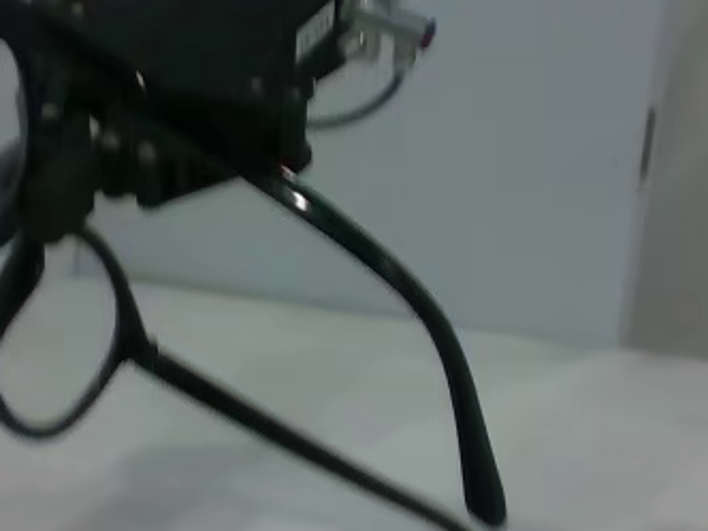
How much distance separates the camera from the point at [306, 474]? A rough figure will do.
That's 0.61 meters.
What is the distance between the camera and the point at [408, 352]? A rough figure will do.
About 0.80 meters.
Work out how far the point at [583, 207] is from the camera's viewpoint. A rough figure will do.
It's 0.84 meters away.
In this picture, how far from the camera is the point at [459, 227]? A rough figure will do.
The camera is 0.85 meters from the point at [459, 227].
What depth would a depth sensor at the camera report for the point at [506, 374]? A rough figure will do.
Close to 0.78 meters.
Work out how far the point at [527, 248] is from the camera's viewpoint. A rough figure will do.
0.85 meters.
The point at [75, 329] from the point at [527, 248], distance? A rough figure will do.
Roughly 0.29 meters in a straight line.
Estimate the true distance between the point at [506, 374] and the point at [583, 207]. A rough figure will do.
Looks like 0.13 meters.
